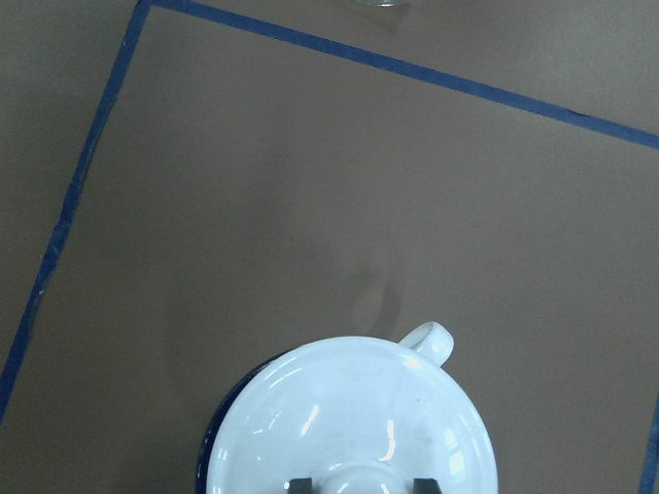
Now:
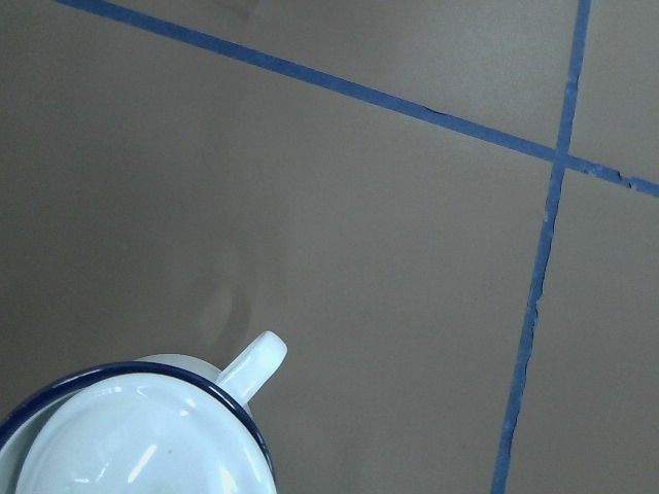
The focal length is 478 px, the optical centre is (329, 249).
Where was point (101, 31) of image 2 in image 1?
[266, 50]
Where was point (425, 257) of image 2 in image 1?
[569, 257]
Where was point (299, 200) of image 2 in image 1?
[445, 201]
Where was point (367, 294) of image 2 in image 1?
[511, 292]
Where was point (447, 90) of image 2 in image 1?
[590, 92]
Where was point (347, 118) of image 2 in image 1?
[490, 123]
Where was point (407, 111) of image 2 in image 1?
[549, 114]
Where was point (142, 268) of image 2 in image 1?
[304, 263]
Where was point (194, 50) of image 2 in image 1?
[347, 64]
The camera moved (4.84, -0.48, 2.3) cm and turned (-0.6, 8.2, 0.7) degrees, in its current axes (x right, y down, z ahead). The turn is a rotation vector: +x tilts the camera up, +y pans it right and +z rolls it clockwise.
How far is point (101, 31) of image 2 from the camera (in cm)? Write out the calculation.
Match in image 1: (266, 50)
Lens distortion: small
With the camera's turn undone = (266, 50) rotated by (0.6, -8.2, -0.7) degrees = (192, 39)
Disparity in x = 192 - 101 = 91 px
Pixels from centre = 192 - 329 = -137 px
Depth = (focal length × move right - pixels from centre × move ahead) / disparity = (478 × 4.84 - (-137) × 2.3) / 91 = (2313.52 - (-315.1)) / 91 = 2628.62 / 91 = 28.9 cm
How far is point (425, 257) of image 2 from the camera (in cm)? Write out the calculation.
Match in image 1: (569, 257)
Lens distortion: small
With the camera's turn undone = (569, 257) rotated by (0.6, -8.2, -0.7) degrees = (489, 249)
Disparity in x = 489 - 425 = 64 px
Pixels from centre = 489 - 329 = 160 px
Depth = (focal length × move right - pixels from centre × move ahead) / disparity = (478 × 4.84 - 160 × 2.3) / 64 = (2313.52 - 368) / 64 = 1945.52 / 64 = 30.4 cm
